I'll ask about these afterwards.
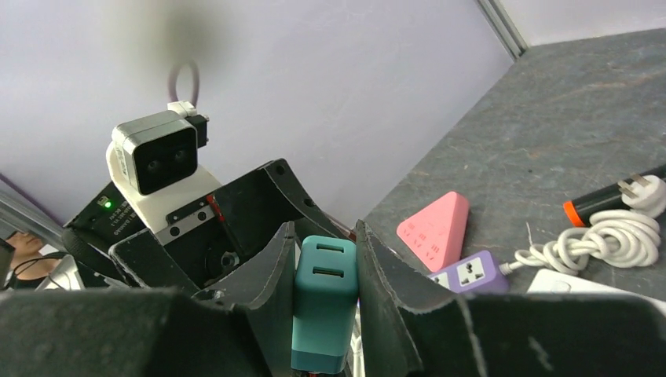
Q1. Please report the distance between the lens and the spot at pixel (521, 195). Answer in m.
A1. 0.494 metres or so.

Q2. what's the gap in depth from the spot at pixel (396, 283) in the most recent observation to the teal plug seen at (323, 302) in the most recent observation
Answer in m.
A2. Just about 0.036 metres.

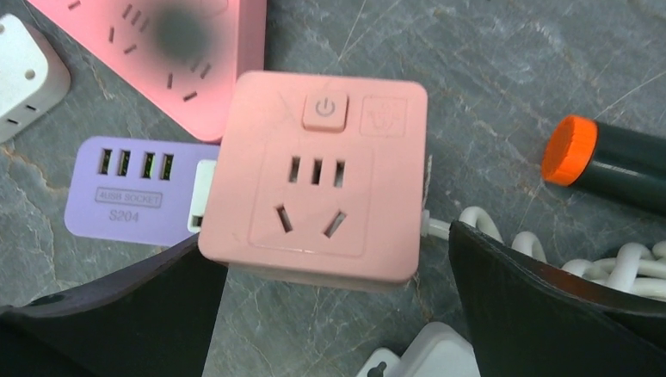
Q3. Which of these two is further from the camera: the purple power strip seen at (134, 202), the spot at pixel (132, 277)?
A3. the purple power strip seen at (134, 202)

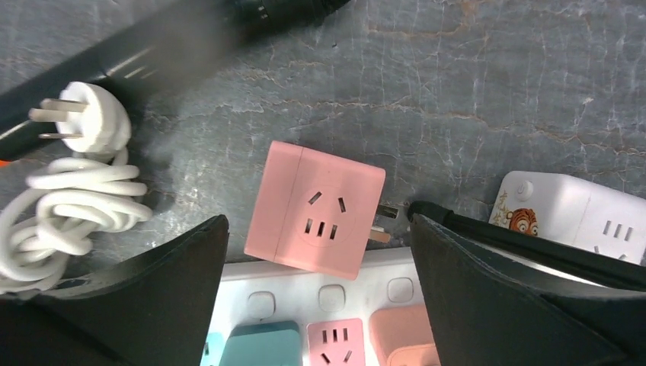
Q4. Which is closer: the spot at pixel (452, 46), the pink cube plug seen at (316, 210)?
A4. the pink cube plug seen at (316, 210)

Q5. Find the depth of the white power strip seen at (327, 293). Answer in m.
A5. The depth is 0.195 metres.

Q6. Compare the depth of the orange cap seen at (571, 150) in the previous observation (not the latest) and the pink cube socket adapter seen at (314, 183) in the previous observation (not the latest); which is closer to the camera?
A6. The pink cube socket adapter is closer.

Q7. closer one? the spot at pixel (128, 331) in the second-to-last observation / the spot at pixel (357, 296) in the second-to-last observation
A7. The spot at pixel (128, 331) in the second-to-last observation sits closer.

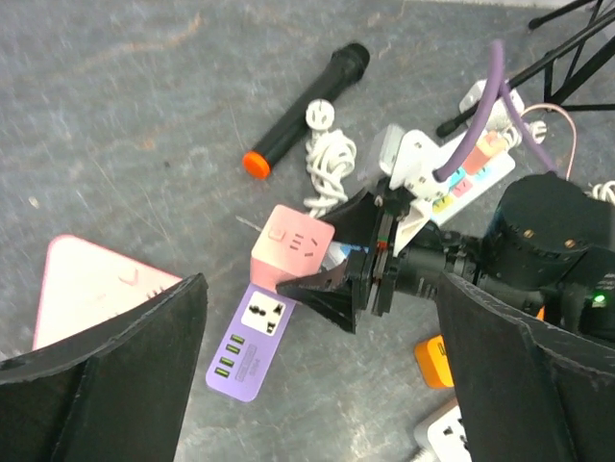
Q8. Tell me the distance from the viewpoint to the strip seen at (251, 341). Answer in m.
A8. 0.382 metres.

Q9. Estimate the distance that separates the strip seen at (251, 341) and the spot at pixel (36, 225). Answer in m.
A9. Straight line: 0.242 metres.

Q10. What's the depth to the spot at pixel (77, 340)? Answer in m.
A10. The spot at pixel (77, 340) sits about 0.091 metres away.

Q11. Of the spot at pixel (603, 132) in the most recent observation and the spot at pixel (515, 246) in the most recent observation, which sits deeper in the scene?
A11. That would be the spot at pixel (603, 132) in the most recent observation.

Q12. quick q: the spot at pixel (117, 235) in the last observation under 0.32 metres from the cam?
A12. no

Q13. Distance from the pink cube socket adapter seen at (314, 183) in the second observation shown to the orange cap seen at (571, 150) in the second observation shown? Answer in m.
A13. It comes to 0.122 metres.

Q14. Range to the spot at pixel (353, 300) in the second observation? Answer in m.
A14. I'd say 0.186 metres.

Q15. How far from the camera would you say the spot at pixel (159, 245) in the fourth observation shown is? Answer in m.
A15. Roughly 0.435 metres from the viewpoint.

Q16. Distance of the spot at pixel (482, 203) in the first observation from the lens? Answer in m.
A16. Depth: 0.541 metres.

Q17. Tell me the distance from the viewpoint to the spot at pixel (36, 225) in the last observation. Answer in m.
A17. Somewhere near 0.420 metres.

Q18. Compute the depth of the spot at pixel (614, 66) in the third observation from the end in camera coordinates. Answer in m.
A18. 0.191 metres or so.

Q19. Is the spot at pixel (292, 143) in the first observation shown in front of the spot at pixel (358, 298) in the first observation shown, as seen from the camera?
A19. no

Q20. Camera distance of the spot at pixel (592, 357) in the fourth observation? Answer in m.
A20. Depth: 0.073 metres.

